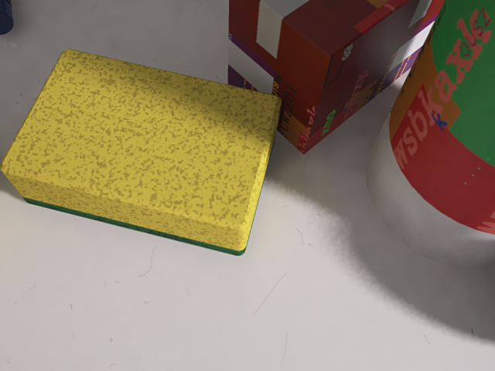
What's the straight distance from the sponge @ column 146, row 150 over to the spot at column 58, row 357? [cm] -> 9.3 centimetres
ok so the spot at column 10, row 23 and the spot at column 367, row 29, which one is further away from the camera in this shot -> the spot at column 10, row 23
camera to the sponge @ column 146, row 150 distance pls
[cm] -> 21.7 centimetres
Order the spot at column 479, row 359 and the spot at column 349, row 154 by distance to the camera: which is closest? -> the spot at column 479, row 359
